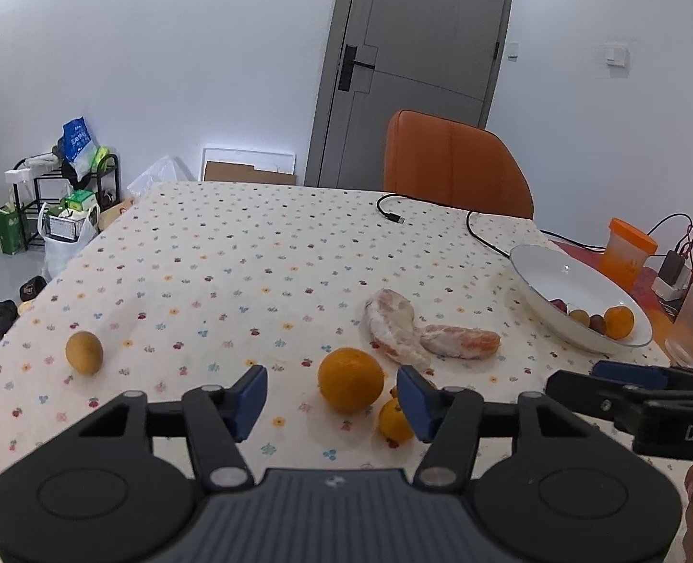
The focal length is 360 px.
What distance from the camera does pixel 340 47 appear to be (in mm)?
1445

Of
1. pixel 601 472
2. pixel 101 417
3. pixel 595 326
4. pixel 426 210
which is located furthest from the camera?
pixel 426 210

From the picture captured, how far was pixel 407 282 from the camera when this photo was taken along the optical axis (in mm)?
365

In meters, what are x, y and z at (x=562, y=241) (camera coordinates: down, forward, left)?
(-0.087, 0.667, -0.466)

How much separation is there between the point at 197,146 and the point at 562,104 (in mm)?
1698

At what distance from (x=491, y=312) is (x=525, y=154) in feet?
4.63

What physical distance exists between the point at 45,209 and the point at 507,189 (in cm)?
186.9

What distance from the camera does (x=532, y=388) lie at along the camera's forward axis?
0.25 metres

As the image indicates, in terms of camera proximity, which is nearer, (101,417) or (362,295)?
(101,417)

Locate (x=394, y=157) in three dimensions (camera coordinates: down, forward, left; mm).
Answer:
(-237, 652, -92)

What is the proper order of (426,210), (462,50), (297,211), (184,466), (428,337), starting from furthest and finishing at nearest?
1. (462,50)
2. (426,210)
3. (297,211)
4. (428,337)
5. (184,466)

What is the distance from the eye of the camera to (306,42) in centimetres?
142.1

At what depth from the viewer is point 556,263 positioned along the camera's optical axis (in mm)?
434

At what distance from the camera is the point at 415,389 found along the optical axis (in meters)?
0.11

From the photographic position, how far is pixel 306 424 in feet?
0.65

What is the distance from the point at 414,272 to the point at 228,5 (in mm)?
1687

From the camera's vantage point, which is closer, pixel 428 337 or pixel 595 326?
pixel 428 337

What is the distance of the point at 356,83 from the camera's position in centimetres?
155.4

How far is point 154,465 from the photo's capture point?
2.19 inches

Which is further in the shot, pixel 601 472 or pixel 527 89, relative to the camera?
pixel 527 89

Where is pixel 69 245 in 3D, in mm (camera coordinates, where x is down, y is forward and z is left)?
(-166, 1244, 1235)

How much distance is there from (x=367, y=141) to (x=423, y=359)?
165.5 cm

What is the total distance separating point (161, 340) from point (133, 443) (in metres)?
0.19
